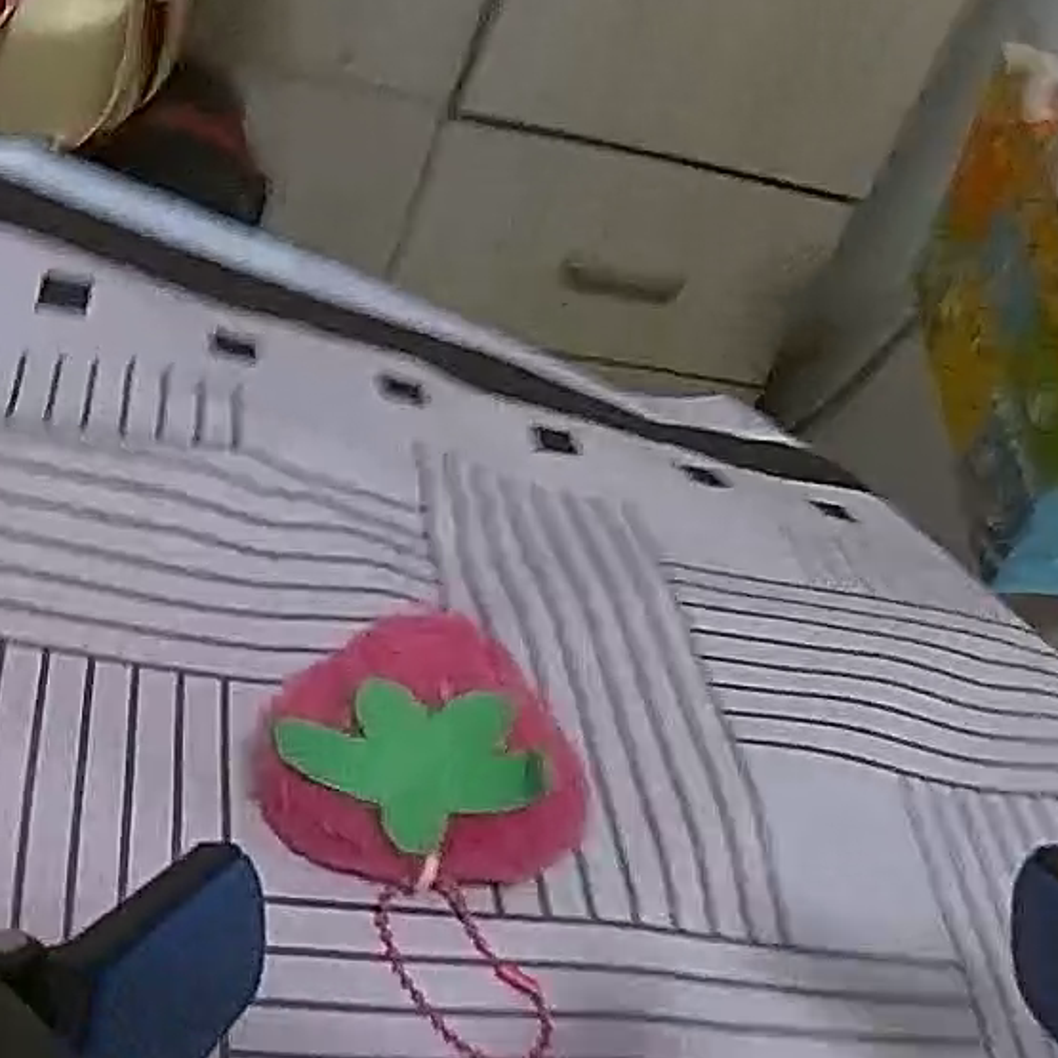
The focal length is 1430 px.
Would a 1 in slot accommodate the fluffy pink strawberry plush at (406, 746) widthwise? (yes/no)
no
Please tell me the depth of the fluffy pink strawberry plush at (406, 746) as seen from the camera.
27.3 cm
